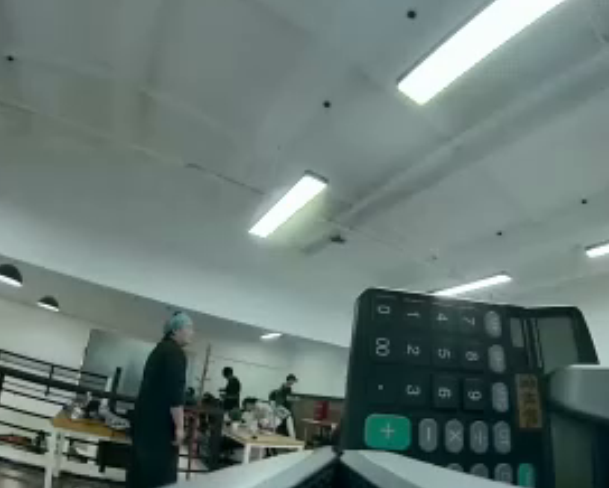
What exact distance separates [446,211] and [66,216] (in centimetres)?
431.3

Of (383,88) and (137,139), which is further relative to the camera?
(137,139)

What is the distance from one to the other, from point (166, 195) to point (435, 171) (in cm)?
318.3

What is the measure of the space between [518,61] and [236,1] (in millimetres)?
2009

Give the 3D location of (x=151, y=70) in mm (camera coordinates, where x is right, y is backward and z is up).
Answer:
(-1331, -2722, 1512)

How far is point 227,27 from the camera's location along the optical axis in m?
2.326

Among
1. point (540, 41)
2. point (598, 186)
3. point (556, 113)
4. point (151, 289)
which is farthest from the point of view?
point (151, 289)

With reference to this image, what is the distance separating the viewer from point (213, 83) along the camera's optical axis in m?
2.806

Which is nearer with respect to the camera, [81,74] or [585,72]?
[585,72]

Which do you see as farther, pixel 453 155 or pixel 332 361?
pixel 332 361

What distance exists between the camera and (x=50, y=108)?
3.143 metres

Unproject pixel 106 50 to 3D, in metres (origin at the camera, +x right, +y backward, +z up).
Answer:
(-1.685, -2.541, 1.662)

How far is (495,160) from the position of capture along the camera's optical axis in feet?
9.258

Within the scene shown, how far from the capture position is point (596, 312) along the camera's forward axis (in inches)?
137.09

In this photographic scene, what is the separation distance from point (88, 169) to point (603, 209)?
231.35 inches

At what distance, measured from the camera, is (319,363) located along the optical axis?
6595 mm

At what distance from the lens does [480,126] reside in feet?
8.367

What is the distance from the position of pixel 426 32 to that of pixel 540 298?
159.97 inches

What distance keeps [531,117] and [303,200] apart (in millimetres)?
1984

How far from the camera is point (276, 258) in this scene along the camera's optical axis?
15.475 ft

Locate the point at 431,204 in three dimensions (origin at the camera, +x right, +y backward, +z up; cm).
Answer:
(137.6, -355.2, 45.3)

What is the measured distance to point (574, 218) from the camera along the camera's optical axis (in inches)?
122.39

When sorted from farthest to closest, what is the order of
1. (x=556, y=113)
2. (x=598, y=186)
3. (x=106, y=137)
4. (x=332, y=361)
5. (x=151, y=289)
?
(x=332, y=361)
(x=151, y=289)
(x=106, y=137)
(x=598, y=186)
(x=556, y=113)
